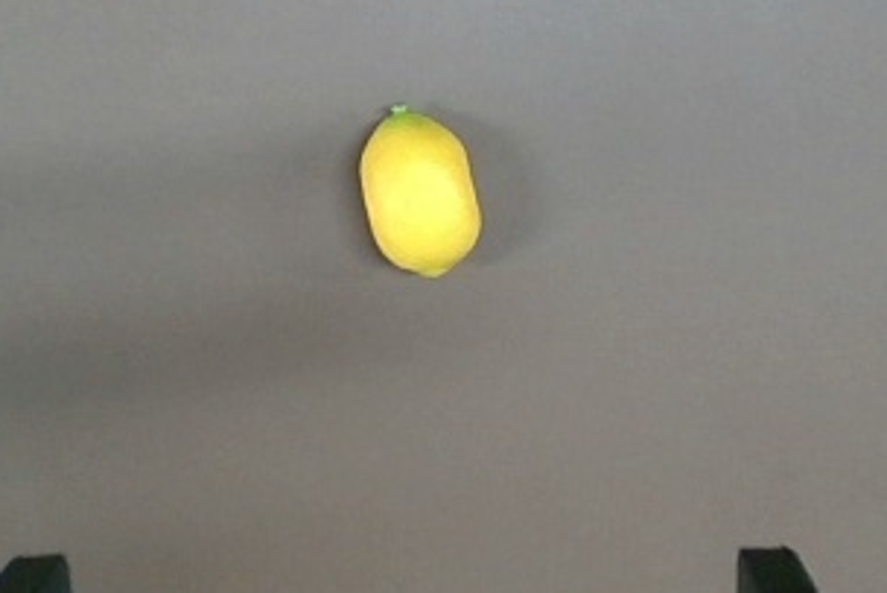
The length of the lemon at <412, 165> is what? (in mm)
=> Around 95 mm.
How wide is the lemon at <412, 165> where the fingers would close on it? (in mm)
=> Around 58 mm.
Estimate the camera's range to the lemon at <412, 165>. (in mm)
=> Around 592 mm.
